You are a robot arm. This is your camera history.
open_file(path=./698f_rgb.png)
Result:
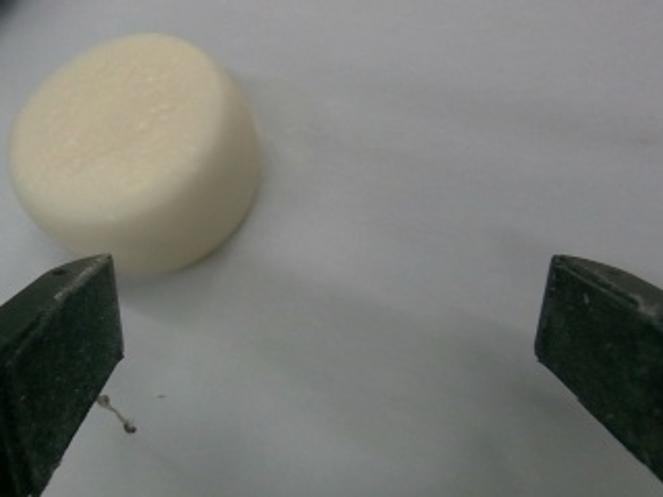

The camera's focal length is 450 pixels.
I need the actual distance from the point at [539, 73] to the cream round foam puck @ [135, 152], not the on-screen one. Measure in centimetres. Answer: 12.2
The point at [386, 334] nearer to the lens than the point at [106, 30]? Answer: yes
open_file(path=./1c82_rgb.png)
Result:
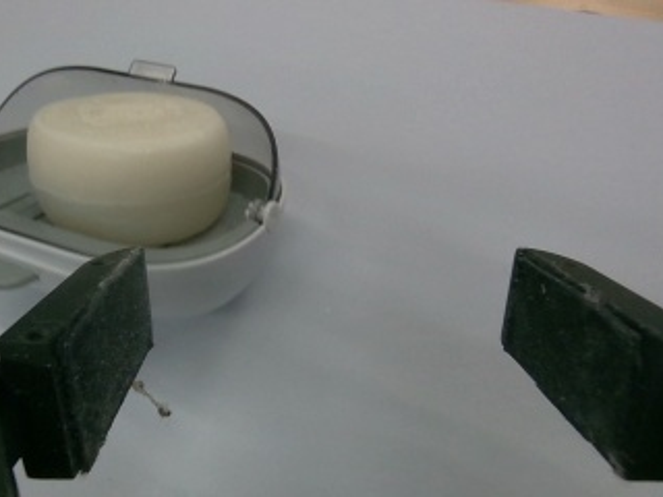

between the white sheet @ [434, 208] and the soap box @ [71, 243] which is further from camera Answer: white sheet
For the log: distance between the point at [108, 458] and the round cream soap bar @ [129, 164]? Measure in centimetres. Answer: 10.4
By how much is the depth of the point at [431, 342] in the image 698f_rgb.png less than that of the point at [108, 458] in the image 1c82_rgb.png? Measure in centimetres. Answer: 3.7
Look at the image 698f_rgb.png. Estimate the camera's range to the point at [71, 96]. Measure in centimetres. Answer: 11.5
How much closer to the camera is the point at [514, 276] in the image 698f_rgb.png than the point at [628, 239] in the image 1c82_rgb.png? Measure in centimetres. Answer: 6.8
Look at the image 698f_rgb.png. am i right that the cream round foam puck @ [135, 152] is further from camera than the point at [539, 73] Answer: no
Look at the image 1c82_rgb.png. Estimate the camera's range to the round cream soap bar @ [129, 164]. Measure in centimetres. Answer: 14.7
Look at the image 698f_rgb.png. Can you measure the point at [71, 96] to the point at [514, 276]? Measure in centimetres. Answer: 12.7
